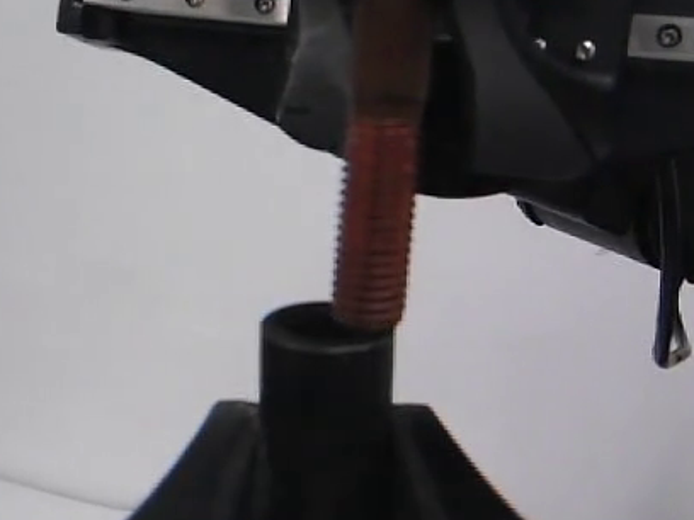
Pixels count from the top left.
[request] What is the depth value of the spot at (652, 62) (meters)? Answer in a sentence.
[reply] It's roughly 0.149 m from the lens.
[request] what is distance of the spot at (548, 456) to the camera
[meters] Tell me briefly.
[reply] Depth: 0.645 m.
[request] does the copper bolt at (378, 223) sit closer to the lens than the spot at (176, 337) does
[reply] yes
[request] Not the pixel distance, the real one: how far is the copper bolt at (378, 223) from the upright black sleeve at (322, 446) (meters)? Tell me briefly.
[reply] About 0.027 m.
[request] Which one is closer up, the spot at (89, 231) or the upright black sleeve at (322, 446)? Answer in a sentence.
[reply] I'd say the upright black sleeve at (322, 446).
[request] Which would the camera see as farther away: the spot at (630, 519) or the spot at (211, 449)? Answer in a sentence.
[reply] The spot at (630, 519) lies farther out.
